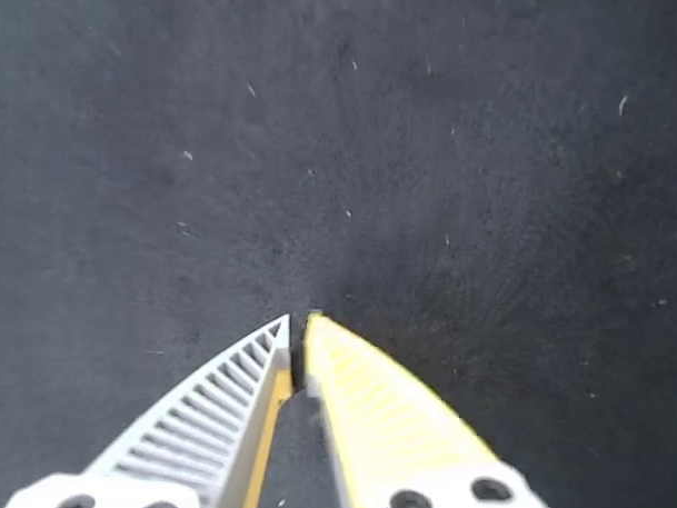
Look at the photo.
Q1. At what distance from the camera does the spot at pixel (x=387, y=247) appear? Answer in cm. Digits only.
A1. 12.7

Q2. What depth would a depth sensor at the camera report for the spot at pixel (x=560, y=108)? Answer in cm. Digits only.
A2. 12.0

Q3. what is distance between the spot at pixel (x=387, y=247) and the spot at pixel (x=560, y=108)
Answer in cm. Digits only.
A3. 5.1

Q4. Taking depth into account, what's the distance between the spot at pixel (x=146, y=113) and the spot at pixel (x=601, y=419)? Answer in cm. Digits only.
A4. 13.7

Q5. What depth does the camera see the spot at pixel (x=601, y=419) at? Answer in cm. Digits only.
A5. 12.6

Q6. From where this photo was taken, how far away is the spot at pixel (x=668, y=465)? Answer in cm. Digits only.
A6. 12.5

Q7. Based on this photo, what's the distance between the spot at pixel (x=237, y=128) and the spot at pixel (x=668, y=465)? Answer in cm. Digits only.
A7. 13.5

